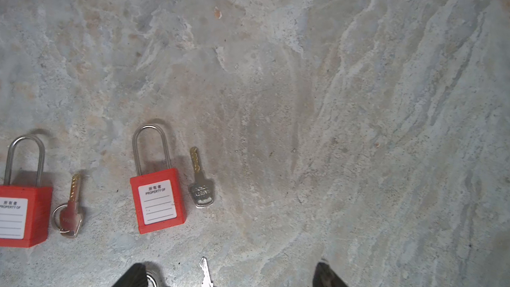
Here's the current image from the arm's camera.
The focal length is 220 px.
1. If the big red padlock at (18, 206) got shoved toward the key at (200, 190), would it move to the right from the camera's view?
Yes
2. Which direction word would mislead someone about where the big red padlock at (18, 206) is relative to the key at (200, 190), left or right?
Right
